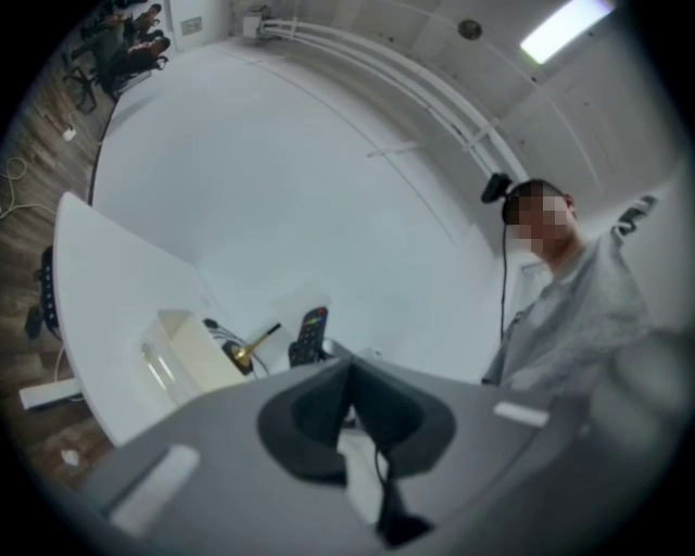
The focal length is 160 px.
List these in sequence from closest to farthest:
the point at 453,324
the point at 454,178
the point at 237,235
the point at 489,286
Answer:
the point at 237,235
the point at 453,324
the point at 489,286
the point at 454,178

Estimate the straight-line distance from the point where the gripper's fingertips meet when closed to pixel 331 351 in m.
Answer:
0.100

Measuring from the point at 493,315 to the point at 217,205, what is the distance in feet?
5.639

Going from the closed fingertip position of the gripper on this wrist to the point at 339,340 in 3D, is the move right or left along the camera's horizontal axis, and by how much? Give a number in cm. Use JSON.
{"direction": "left", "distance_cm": 5.5}

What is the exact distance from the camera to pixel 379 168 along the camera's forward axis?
101.5 cm

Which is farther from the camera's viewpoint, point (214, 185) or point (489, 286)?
point (489, 286)

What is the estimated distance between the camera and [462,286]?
1.024 m

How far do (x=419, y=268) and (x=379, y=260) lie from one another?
274 millimetres

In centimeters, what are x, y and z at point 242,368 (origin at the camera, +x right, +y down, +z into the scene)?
(-33.5, 28.1, 42.1)

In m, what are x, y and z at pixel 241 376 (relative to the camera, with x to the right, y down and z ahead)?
(-0.209, 0.189, 0.256)

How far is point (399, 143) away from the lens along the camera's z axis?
45.62 inches

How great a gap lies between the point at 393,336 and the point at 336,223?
0.657 m

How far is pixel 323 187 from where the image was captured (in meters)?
0.851

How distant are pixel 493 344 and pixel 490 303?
14.92 inches

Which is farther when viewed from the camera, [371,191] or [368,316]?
[371,191]

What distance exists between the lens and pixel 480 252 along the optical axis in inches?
47.28

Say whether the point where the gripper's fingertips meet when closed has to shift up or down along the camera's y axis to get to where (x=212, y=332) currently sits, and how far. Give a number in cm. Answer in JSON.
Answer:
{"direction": "down", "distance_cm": 11.6}

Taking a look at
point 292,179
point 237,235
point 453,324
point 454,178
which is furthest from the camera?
point 454,178

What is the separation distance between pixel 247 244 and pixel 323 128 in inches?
41.34

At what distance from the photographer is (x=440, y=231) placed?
107.2cm

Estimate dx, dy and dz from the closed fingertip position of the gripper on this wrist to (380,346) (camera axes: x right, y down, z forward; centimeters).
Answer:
(14.4, 28.1, 65.5)

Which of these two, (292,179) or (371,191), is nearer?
(292,179)

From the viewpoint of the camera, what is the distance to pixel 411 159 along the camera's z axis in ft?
3.974

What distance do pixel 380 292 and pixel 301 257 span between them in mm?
427

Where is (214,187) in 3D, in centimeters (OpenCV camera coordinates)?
(-73.4, -50.0, 66.8)

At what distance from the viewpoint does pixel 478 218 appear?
133.3 cm

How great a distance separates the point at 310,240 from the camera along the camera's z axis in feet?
2.520
